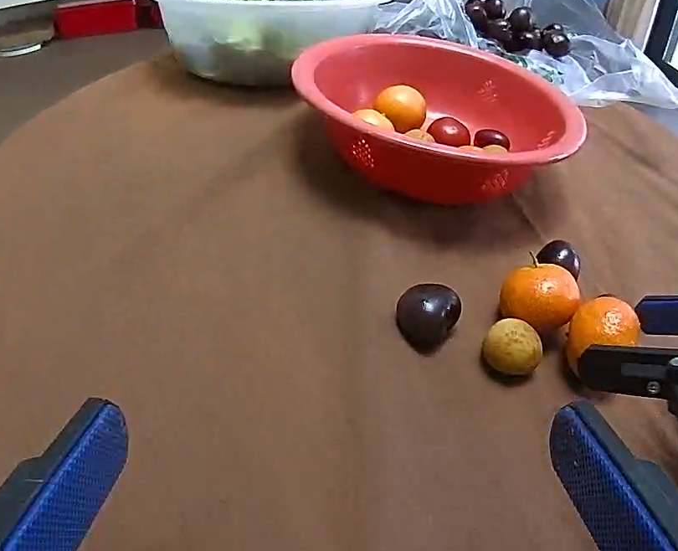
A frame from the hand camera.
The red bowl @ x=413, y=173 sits 11.1 in from the camera.
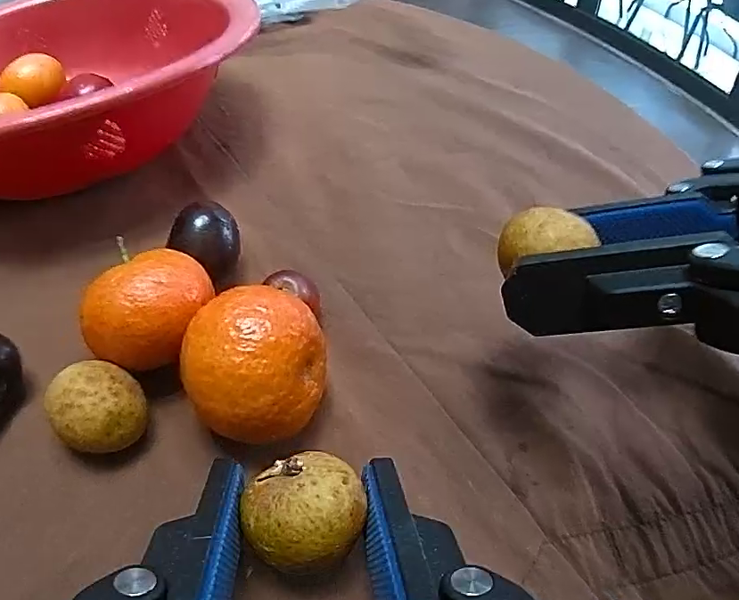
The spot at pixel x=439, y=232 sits 8.5 in from the camera.
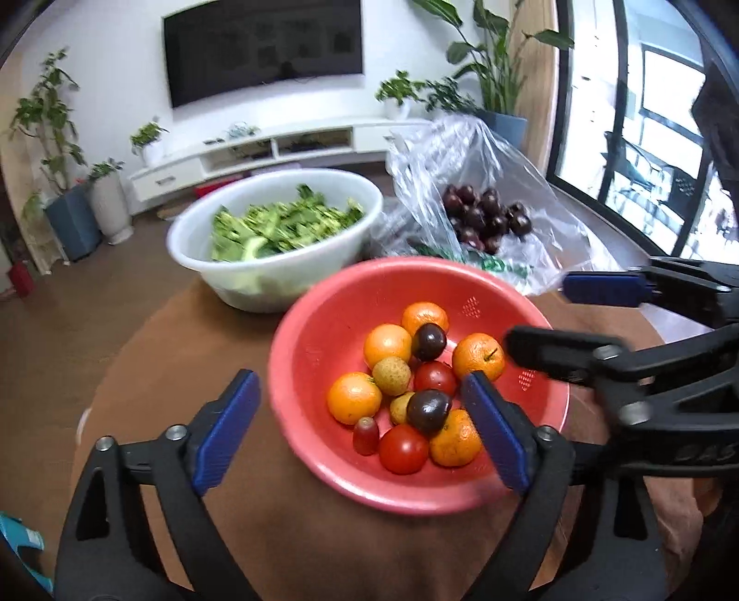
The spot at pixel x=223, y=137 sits 62.3 in from the camera.
